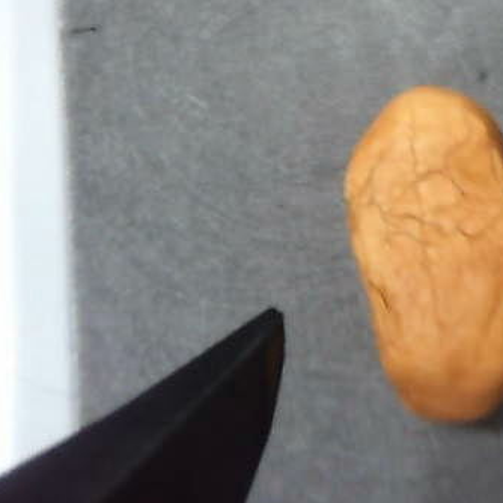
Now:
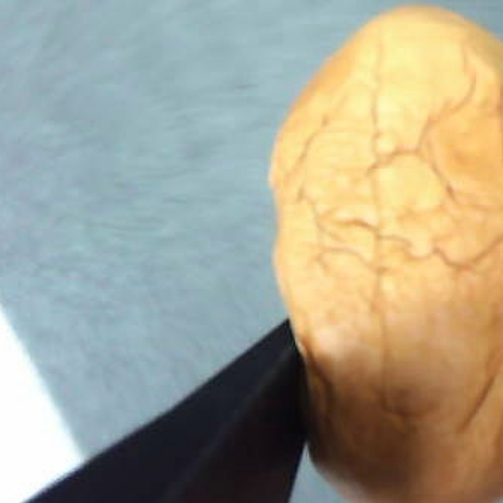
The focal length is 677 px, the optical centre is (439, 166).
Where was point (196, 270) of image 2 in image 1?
[280, 274]
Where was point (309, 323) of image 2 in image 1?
moved
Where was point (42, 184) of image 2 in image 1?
[167, 147]
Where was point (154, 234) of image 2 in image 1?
[253, 227]
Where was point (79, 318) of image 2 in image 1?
[149, 283]
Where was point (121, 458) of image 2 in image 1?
on the gripper
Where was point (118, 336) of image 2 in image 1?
[180, 313]
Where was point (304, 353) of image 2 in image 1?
on the gripper
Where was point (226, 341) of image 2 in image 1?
hidden
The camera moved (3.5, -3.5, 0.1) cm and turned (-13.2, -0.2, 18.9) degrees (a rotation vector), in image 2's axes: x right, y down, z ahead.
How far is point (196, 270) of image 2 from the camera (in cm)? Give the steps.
Match in image 1: (280, 274)
Lens distortion: small
With the camera's turn undone = (280, 274) rotated by (13.2, 0.2, -18.9) degrees = (303, 164)
Parallax in x = 303 - 196 = 107 px
Pixels from centre = 303 - 439 = -136 px
Depth = (focal length * move right - pixels from centre * move ahead) / parallax = (677 * 3.5 - (-136) * 0.1) / 107 = (2369.5 - (-13.6)) / 107 = 2383.1 / 107 = 22.3 cm
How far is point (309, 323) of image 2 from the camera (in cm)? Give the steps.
Match in image 1: it moved, so can't triangulate
Estimated depth ≈ 10.1 cm
